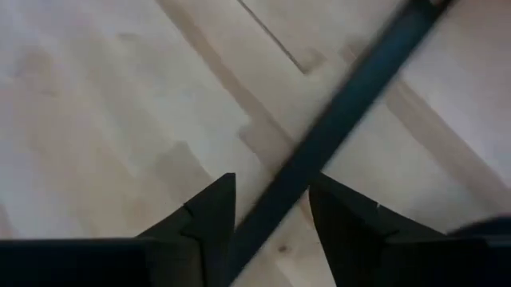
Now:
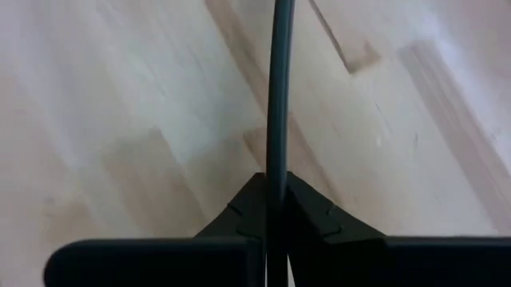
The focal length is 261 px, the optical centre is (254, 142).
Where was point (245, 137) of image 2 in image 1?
[239, 134]
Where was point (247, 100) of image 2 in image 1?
[237, 109]
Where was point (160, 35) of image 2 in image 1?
[173, 79]
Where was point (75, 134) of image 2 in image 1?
[133, 153]
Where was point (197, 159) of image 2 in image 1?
[211, 155]
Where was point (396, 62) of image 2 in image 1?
[337, 59]
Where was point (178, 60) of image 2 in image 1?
[188, 93]
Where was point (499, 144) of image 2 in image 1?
[431, 101]
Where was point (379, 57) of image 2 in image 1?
[325, 58]
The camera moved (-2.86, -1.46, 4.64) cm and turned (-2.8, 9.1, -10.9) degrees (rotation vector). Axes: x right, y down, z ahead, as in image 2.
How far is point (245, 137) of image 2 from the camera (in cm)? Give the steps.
In image 1: (239, 134)
Lens distortion: small
With the camera's turn undone = (239, 134) rotated by (2.8, -9.1, 10.9) degrees = (200, 114)
Disparity in x = 200 − 245 = -45 px
Pixels from centre = 200 − 254 = -54 px
Depth = (focal length × move right − pixels from centre × move ahead) / disparity = (261 × (-2.86) − (-54) × 4.64) / (-45) = (-746.46 − (-250.56)) / (-45) = -495.9 / (-45) = 11.0 cm
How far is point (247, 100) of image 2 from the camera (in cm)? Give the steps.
In image 1: (237, 109)
Lens distortion: small
With the camera's turn undone = (237, 109) rotated by (2.8, -9.1, 10.9) degrees = (203, 88)
Disparity in x = 203 − 247 = -44 px
Pixels from centre = 203 − 254 = -51 px
Depth = (focal length × move right − pixels from centre × move ahead) / disparity = (261 × (-2.86) − (-51) × 4.64) / (-44) = (-746.46 − (-236.64)) / (-44) = -509.82 / (-44) = 11.6 cm
